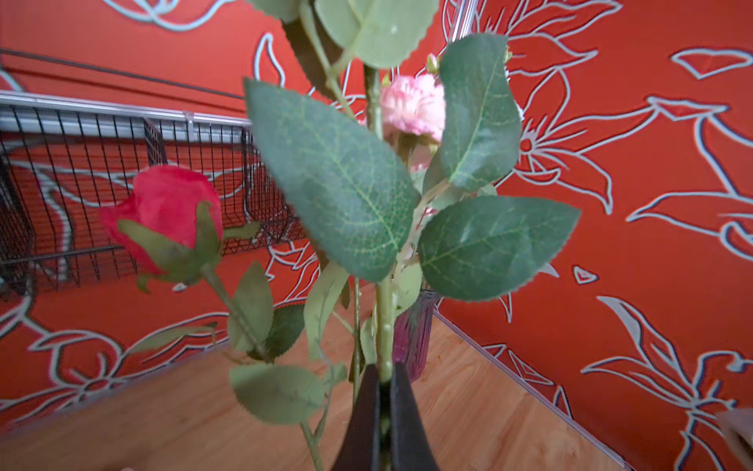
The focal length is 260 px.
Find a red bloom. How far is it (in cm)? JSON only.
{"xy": [168, 192], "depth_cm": 15.3}
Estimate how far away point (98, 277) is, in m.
0.36
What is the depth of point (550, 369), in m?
0.62
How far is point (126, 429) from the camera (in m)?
0.38
